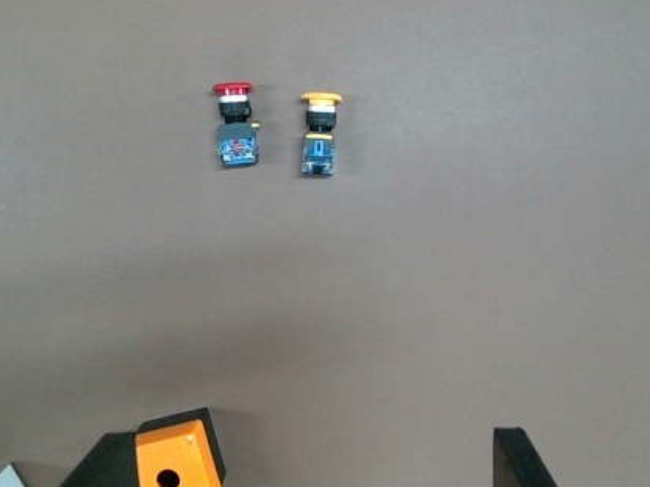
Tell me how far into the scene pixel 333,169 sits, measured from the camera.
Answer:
About 595mm.
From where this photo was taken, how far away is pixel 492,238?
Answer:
About 604mm.
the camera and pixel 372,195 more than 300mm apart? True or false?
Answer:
True.
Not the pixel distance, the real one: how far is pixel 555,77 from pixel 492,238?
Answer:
About 171mm.
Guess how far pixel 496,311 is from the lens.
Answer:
About 614mm.
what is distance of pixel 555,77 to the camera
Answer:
About 579mm.
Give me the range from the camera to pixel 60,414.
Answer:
About 639mm.
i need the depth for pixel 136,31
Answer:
About 582mm.
